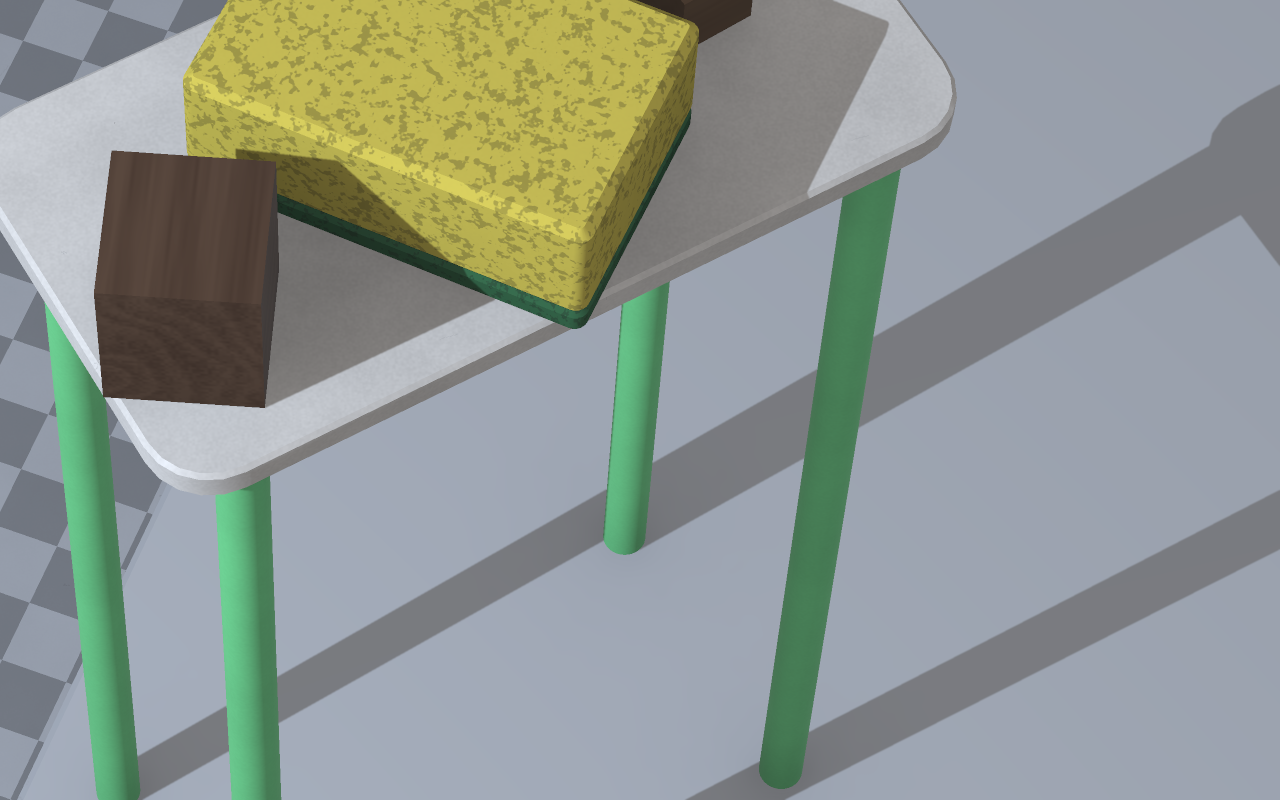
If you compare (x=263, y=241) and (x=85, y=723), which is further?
(x=85, y=723)

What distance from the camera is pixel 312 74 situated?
100.2 centimetres

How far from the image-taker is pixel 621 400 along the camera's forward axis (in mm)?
1270

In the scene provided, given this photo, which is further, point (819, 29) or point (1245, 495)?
point (1245, 495)

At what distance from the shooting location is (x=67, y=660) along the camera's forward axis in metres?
2.140

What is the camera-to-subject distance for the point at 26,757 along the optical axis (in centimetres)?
211.7

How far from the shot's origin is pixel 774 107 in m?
1.045

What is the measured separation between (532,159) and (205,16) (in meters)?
1.331

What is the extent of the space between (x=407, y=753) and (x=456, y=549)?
0.199 ft

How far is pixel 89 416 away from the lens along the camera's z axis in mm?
1123

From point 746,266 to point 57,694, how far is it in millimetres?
813

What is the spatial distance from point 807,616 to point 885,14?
0.211 m

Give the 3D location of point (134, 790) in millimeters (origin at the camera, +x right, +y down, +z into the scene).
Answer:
(-127, 98, 1288)

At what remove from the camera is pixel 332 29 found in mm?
1007

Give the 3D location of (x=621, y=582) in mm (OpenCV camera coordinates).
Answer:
(-5, 47, 1332)

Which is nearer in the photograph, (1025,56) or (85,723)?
(85,723)

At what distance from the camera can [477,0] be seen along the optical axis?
1012mm

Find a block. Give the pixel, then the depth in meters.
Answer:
(187, 279), 0.972 meters
